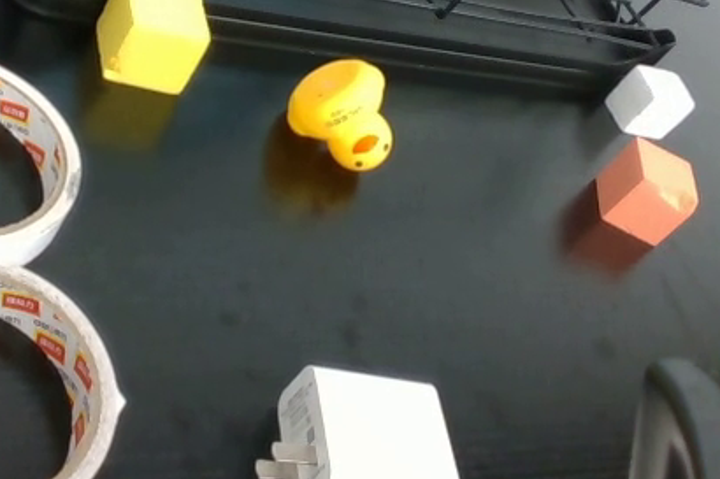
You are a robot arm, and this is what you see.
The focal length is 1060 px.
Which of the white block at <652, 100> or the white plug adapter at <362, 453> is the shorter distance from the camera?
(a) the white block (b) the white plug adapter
b
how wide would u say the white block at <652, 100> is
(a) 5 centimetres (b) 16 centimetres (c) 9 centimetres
a
